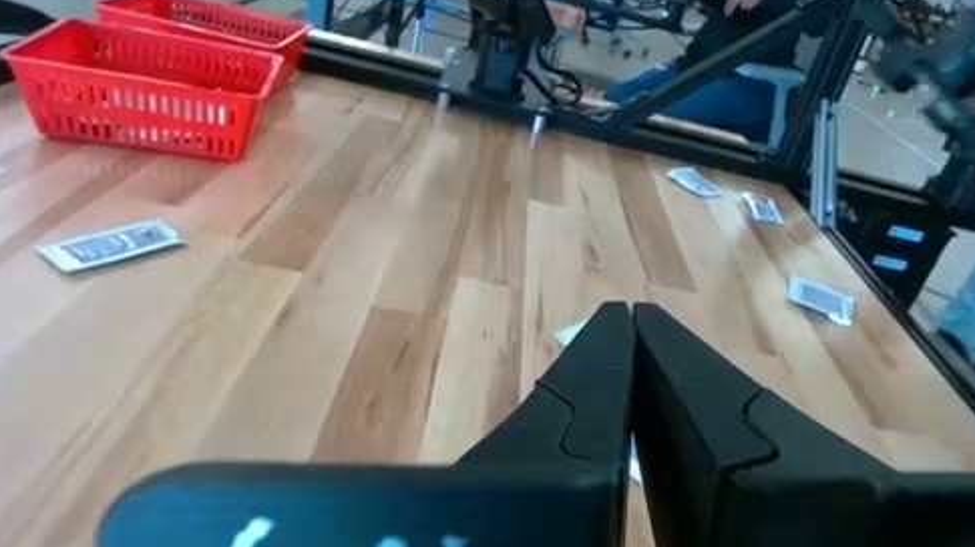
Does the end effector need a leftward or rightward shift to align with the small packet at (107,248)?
left
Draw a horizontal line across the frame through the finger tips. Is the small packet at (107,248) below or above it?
above
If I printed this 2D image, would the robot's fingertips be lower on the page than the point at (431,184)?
yes
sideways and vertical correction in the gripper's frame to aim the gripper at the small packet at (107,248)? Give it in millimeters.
left 275 mm / down 78 mm
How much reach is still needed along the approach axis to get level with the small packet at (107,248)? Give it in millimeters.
approximately 237 mm
